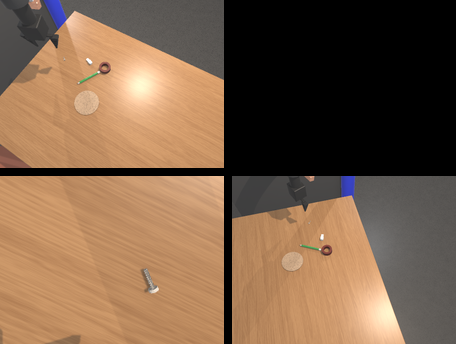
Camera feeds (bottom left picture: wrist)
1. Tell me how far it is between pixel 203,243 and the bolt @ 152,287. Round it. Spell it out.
five centimetres
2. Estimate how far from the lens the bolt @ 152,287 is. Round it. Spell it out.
twenty-three centimetres
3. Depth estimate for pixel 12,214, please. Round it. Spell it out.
twenty-one centimetres
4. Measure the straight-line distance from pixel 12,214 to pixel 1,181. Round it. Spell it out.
two centimetres
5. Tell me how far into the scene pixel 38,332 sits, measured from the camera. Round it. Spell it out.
twenty-four centimetres
